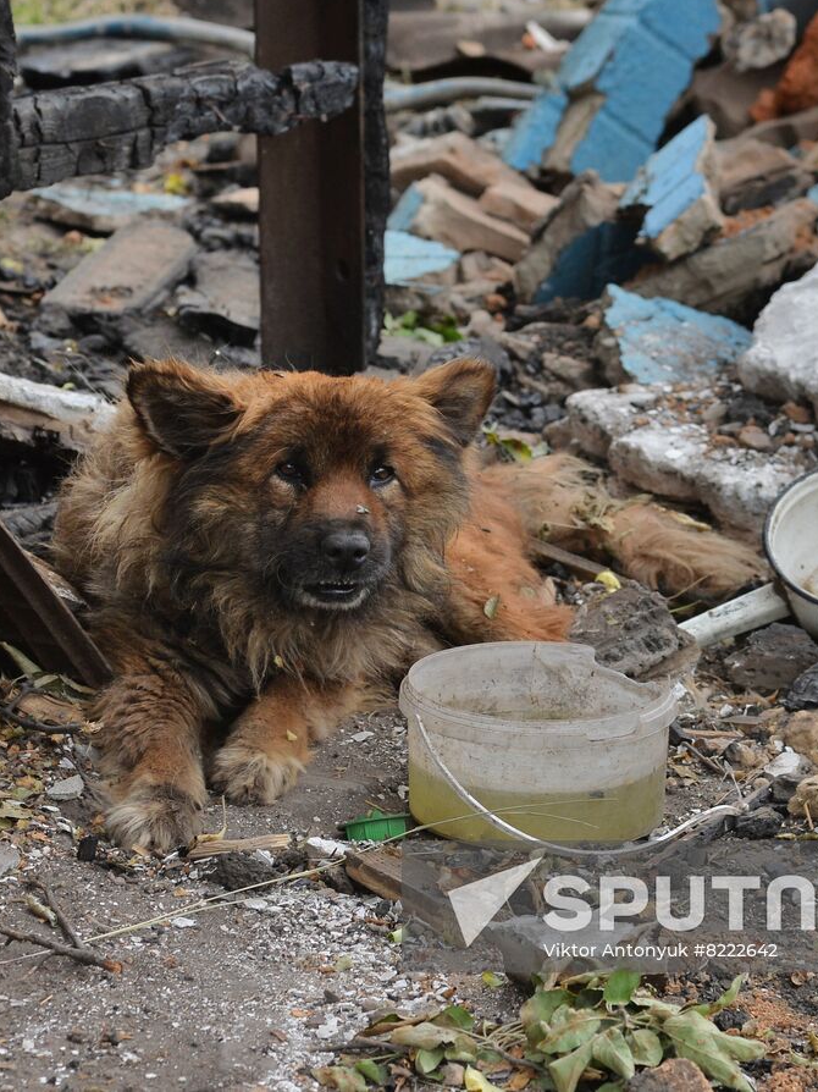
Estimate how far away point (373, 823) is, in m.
4.363
